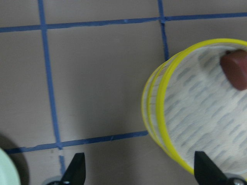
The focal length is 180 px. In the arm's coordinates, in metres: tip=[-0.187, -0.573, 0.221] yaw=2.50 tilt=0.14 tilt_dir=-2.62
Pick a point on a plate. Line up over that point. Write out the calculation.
Plate: at (7, 169)
Going straight down, the gripper lands at: (125, 121)
Offset right in the picture ≈ -0.235 m
Offset up in the picture ≈ -0.086 m
Picture right, in the arm's axes = (cos(yaw), sin(yaw)) = (cos(2.50), sin(2.50)) = (-0.801, 0.598)
Picture up, in the arm's axes = (-sin(yaw), cos(yaw)) = (-0.598, -0.801)
Move = offset right * picture right + offset up * picture up = -0.235 * (-0.801, 0.598) + (-0.086) * (-0.598, -0.801) = (0.240, -0.072) m
Goal = tip + move = (-0.187, -0.573) + (0.240, -0.072) = (0.053, -0.645) m
Distance to move = sqrt(0.240^2 + (-0.072)^2) = 0.251 m
Already lined up (within 0.02 m)? 0.251 >= 0.02, so no
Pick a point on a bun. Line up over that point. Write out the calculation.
Bun: at (236, 70)
Going straight down, the gripper lands at: (125, 121)
Offset right in the picture ≈ 0.205 m
Offset up in the picture ≈ 0.100 m
Picture right, in the arm's axes = (cos(yaw), sin(yaw)) = (cos(2.50), sin(2.50)) = (-0.801, 0.598)
Picture up, in the arm's axes = (-sin(yaw), cos(yaw)) = (-0.598, -0.801)
Move = offset right * picture right + offset up * picture up = 0.205 * (-0.801, 0.598) + 0.100 * (-0.598, -0.801) = (-0.224, 0.042) m
Goal = tip + move = (-0.187, -0.573) + (-0.224, 0.042) = (-0.411, -0.531) m
Distance to move = sqrt((-0.224)^2 + 0.042^2) = 0.228 m
Already lined up (within 0.02 m)? 0.228 >= 0.02, so no
